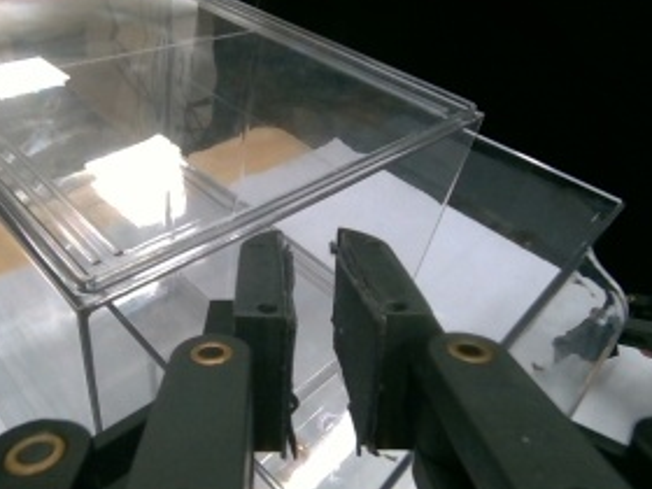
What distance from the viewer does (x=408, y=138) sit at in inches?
6.35

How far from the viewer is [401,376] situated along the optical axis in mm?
82

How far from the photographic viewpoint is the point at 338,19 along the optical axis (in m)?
1.05

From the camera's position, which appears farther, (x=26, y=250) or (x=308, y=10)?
(x=308, y=10)

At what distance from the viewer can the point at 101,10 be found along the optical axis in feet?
0.65

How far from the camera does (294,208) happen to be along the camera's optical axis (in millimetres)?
99

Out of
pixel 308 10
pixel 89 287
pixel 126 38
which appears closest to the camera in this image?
pixel 89 287

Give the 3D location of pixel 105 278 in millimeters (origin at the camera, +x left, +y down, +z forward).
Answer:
(40, 6, 87)

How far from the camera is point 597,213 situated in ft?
0.56

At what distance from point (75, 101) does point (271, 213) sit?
8.5 cm

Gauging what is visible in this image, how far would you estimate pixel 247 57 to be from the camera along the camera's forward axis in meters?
0.20

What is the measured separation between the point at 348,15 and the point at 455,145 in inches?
37.50

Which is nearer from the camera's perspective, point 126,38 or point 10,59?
point 10,59

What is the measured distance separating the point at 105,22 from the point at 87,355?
155 mm

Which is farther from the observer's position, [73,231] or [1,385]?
[1,385]

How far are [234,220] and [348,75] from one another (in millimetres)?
115

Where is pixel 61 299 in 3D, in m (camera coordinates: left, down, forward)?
(0.049, 0.010, 0.088)

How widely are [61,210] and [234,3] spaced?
0.17 meters

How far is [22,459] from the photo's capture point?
53mm

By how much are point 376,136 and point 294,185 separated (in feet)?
0.14

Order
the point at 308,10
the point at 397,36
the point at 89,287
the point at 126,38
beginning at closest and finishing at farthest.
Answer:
the point at 89,287, the point at 126,38, the point at 397,36, the point at 308,10

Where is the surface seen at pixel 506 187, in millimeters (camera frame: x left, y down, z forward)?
(-63, -20, 188)

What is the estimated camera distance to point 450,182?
0.20 metres
